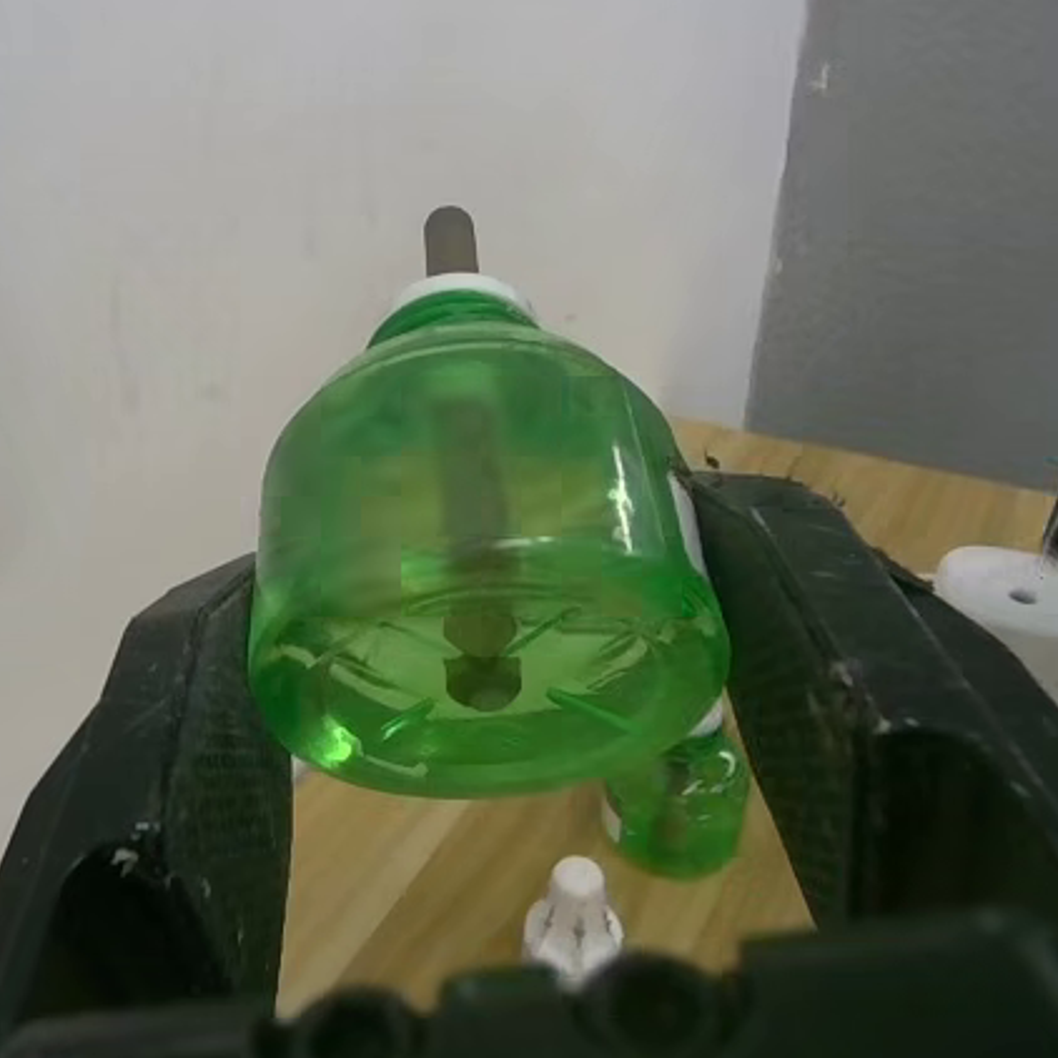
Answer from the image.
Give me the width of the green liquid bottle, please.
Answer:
Maybe 1.7 inches.
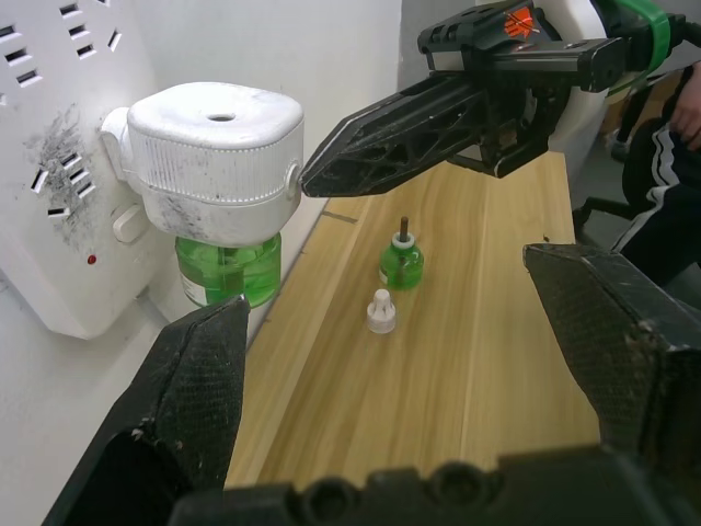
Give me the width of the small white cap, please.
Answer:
Maybe 1.0 inches.
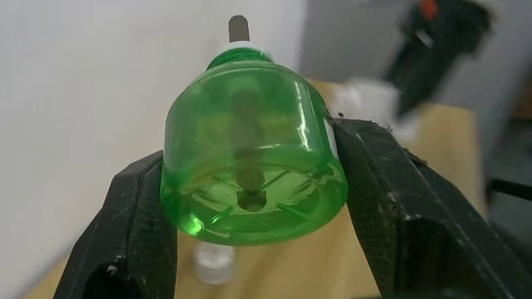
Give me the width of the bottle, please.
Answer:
Maybe 1.5 inches.
